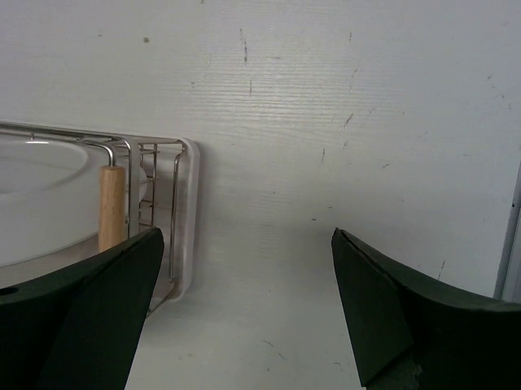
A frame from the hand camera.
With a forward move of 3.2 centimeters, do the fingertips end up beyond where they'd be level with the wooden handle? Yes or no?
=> Yes.
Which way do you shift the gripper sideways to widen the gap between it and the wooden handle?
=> Right.
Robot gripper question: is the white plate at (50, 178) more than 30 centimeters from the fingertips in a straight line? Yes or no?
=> No.
